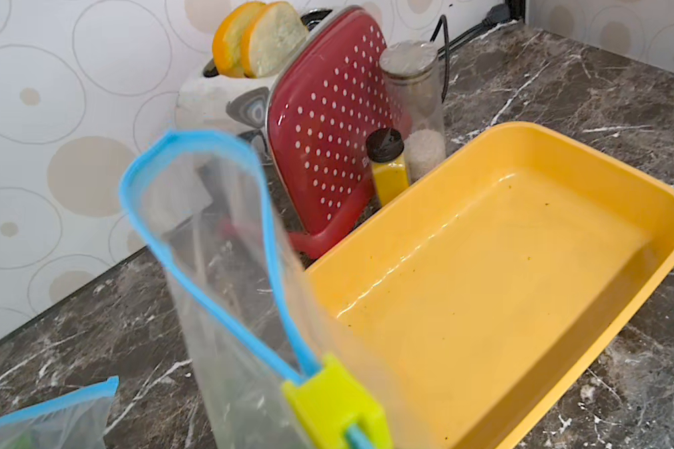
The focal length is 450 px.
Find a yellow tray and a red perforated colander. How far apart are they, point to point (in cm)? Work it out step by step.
Yellow tray: pixel (488, 283), depth ~ 49.0 cm
Red perforated colander: pixel (328, 105), depth ~ 48.6 cm
Gap across the image ~ 25.1 cm
Depth gap = 49.0 - 48.6 = 0.4 cm
Distance = sqrt(gap across the image**2 + depth gap**2) = sqrt(25.1**2 + 0.4**2) = 25.1 cm
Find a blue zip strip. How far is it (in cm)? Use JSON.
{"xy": [21, 416], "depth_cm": 43.3}
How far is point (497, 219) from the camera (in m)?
0.543
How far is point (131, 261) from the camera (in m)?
0.615
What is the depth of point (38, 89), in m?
0.504
